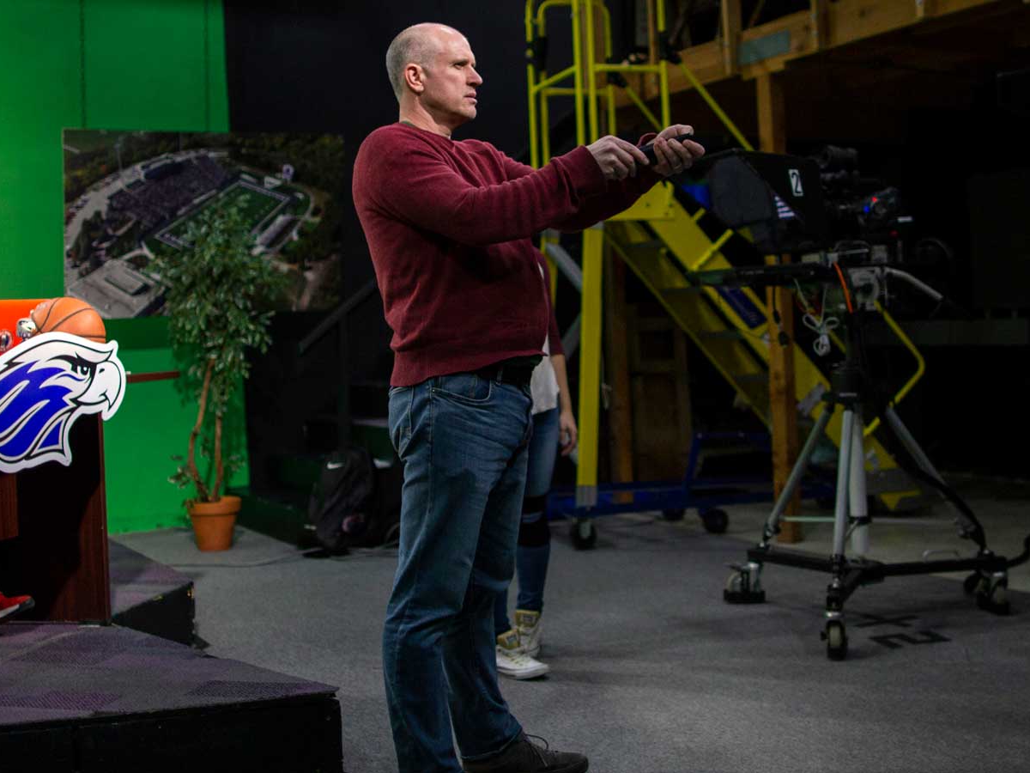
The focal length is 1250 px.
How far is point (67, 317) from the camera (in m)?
3.107
